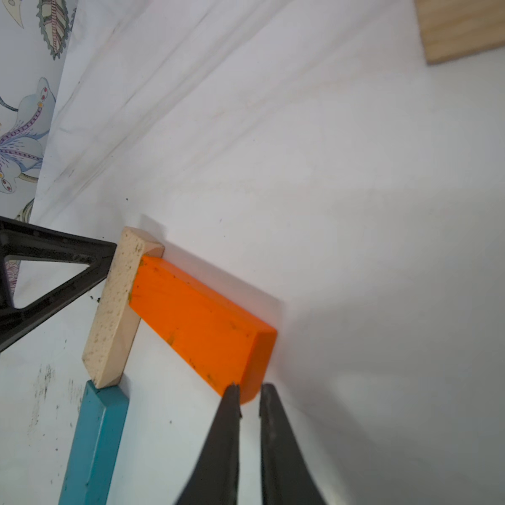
To land the fingertips on the orange block near 201,324, translate the gripper 19 mm left, 9 mm up and 26 mm forward.
In the wrist camera image, pointing straight at the teal block near 97,446 requires the gripper to move down.
Measured left/right from the fingertips, the pale block near 118,306 sits 75 mm left.
Measured against the claw, the teal block near 97,446 lies left.
